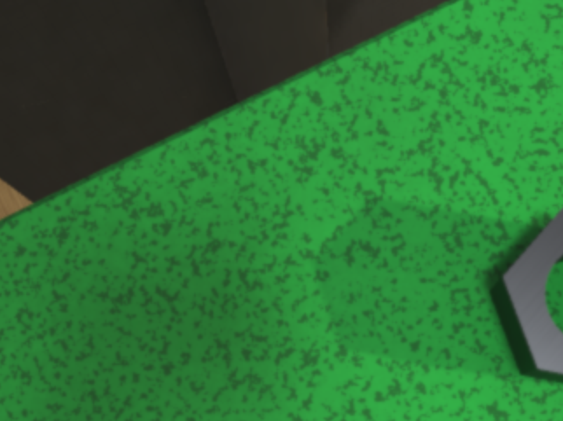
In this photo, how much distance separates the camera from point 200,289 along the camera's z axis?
0.182 m

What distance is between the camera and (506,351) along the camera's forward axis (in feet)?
0.569

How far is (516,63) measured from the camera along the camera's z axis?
190 mm

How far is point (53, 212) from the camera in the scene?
0.189 metres

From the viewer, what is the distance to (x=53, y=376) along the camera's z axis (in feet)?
0.589

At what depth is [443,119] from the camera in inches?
7.39

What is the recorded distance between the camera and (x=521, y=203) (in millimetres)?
181
